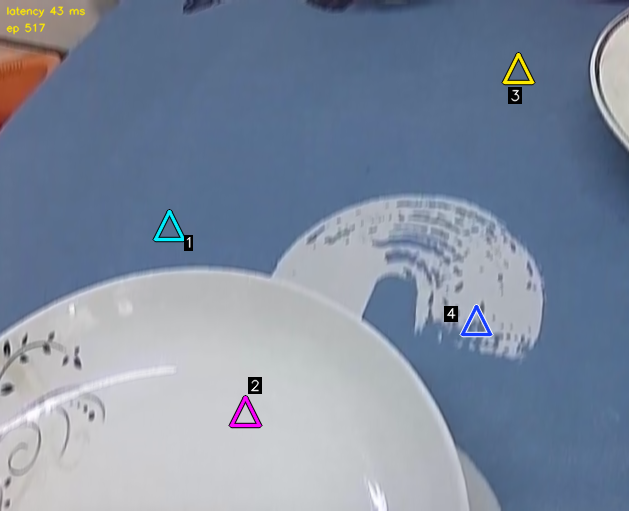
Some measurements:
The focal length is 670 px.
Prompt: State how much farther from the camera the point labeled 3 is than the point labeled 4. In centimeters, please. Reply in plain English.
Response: 9.2 centimetres behind.

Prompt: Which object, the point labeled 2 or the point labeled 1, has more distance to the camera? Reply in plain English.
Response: The point labeled 1 sits farther back.

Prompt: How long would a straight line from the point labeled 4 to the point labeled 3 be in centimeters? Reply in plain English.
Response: roughly 15.3 centimetres

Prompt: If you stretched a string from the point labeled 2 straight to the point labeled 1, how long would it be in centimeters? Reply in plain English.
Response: Roughly 15.6 centimetres in a straight line.

